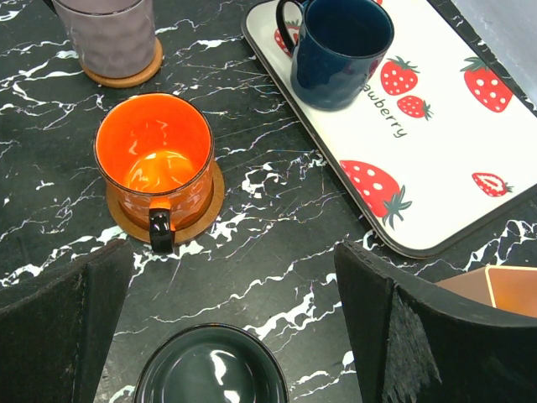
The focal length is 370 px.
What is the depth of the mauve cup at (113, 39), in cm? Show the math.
Real span ≈ 7.9 cm
Endpoints: (70, 39), (154, 39)
Span in pixels = 154 - 70 = 84 px
Distance = focal length * real span / span in pixels = 370 * 7.9 / 84 = 34.8 cm
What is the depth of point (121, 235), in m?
0.33
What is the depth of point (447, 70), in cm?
45.4
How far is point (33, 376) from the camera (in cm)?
8.1
